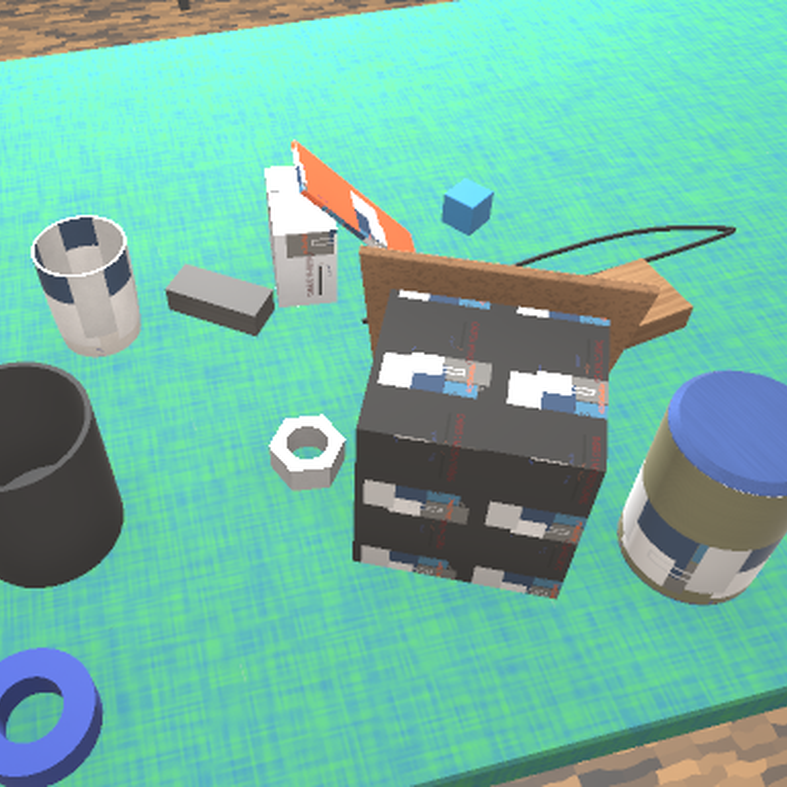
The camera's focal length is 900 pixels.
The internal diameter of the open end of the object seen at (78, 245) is 0.055 metres.
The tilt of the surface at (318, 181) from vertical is 43°.
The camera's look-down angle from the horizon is 49°.
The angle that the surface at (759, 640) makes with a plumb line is 90°.
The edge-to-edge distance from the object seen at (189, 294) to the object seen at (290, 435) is 0.091 metres.
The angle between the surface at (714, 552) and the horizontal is 90°.
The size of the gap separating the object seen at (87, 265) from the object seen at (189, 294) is 0.020 metres.
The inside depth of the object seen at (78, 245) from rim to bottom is 0.071 metres.
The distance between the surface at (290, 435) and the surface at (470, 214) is 0.240 metres.
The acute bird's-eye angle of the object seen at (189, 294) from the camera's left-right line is 21°.
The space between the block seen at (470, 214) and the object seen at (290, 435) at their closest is 0.218 metres.
